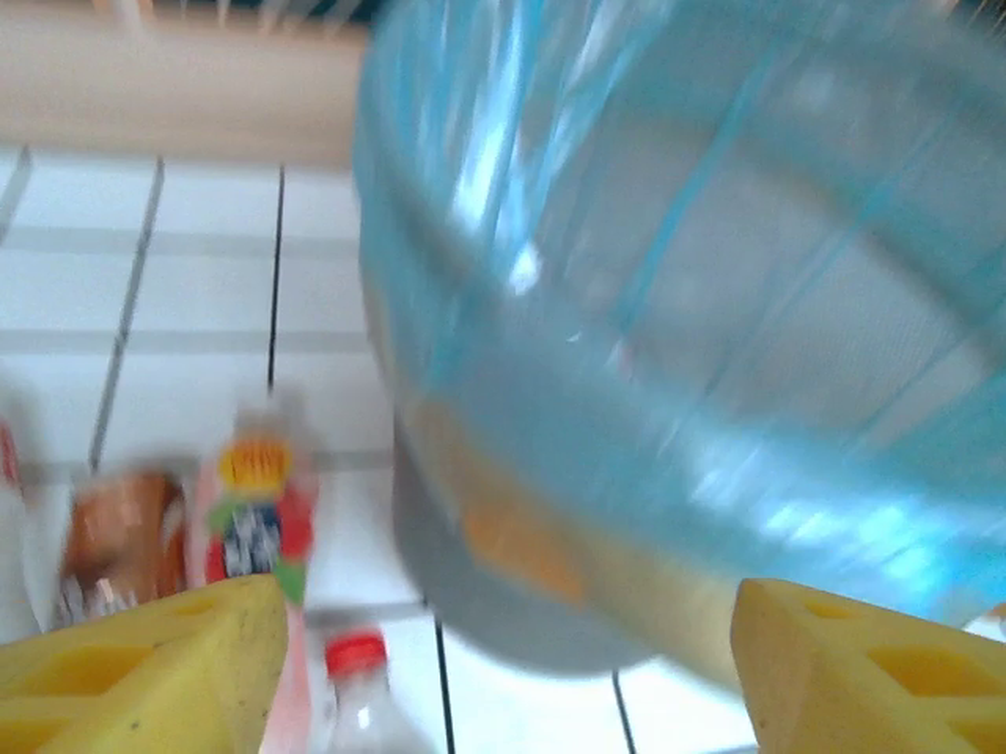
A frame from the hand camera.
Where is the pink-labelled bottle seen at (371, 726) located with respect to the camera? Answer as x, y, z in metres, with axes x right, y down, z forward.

[-0.066, 0.179, 0.319]

